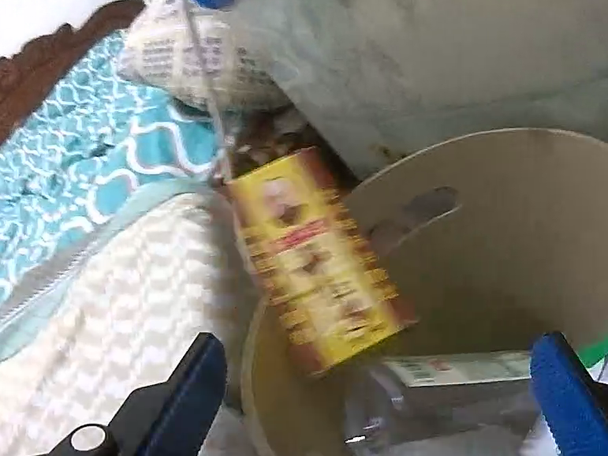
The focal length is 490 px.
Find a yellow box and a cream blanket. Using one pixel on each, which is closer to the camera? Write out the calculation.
Yellow box: pixel (322, 259), depth ≈ 26.0 cm
Cream blanket: pixel (102, 314), depth ≈ 37.0 cm
Compare the depths: 26.0 < 37.0
Closer: yellow box
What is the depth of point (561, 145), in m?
0.240
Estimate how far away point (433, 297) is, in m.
0.326
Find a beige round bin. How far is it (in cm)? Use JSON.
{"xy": [606, 188], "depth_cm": 22.2}
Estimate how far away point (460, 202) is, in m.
0.304
